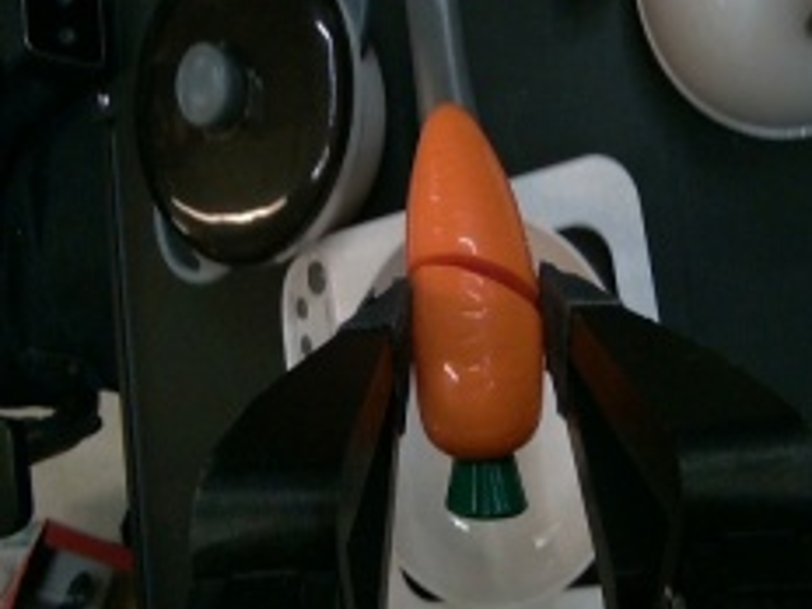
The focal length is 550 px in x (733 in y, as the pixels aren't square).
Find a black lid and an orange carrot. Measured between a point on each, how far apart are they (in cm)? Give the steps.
Black lid: at (246, 96), depth ≈ 23.3 cm
Orange carrot: at (474, 278), depth ≈ 13.0 cm
Gap across the image ≈ 10.5 cm
Depth gap = 23.3 − 13.0 = 10.3 cm
Total distance = √(gap across the image² + depth gap²) = √(10.5² + 10.3²) = 14.7 cm
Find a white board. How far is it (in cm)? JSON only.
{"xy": [624, 225], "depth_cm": 23.6}
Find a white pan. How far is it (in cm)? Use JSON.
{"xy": [530, 565], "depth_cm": 24.5}
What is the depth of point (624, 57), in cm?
26.2
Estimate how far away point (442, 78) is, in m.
0.234
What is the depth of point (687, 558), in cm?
7.2
